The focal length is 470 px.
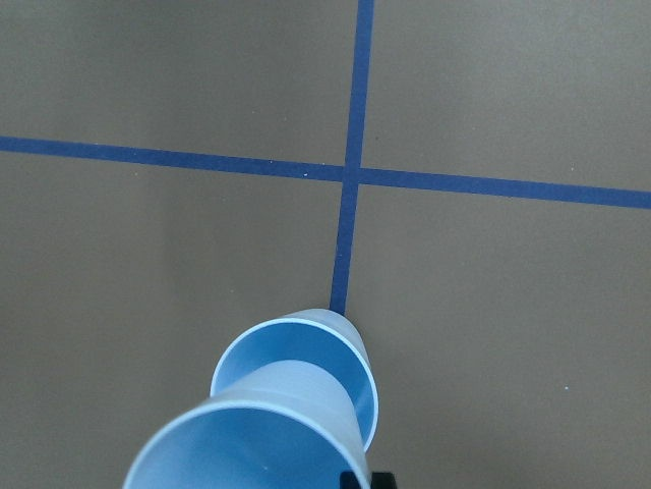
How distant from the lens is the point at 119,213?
0.310 m

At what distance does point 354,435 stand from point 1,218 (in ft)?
0.960

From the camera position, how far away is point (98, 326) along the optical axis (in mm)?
311

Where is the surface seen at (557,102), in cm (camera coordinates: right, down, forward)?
(13.7, -8.3, 27.6)

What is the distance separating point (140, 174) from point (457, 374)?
237 mm

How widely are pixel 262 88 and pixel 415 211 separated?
0.406 ft

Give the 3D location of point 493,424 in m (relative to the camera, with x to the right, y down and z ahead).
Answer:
(0.100, 0.108, 0.280)

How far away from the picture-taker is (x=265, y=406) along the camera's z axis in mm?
148

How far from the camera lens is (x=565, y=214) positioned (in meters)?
0.276

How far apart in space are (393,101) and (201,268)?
0.160m

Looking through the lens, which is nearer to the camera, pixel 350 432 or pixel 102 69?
pixel 350 432

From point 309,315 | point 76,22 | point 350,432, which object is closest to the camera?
point 350,432

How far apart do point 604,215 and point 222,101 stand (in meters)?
0.243

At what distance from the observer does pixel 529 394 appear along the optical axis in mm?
278

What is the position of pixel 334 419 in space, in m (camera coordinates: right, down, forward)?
(0.003, 0.060, 0.160)

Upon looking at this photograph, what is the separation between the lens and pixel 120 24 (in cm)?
31.1

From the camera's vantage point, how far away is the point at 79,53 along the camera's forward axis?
0.314 meters

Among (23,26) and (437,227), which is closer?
(437,227)

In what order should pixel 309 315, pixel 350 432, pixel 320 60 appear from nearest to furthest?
pixel 350 432, pixel 309 315, pixel 320 60

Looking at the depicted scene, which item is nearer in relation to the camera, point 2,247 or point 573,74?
point 573,74

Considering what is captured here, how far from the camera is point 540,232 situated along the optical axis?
0.277 metres

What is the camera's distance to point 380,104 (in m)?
0.289

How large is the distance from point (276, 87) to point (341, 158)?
0.203ft
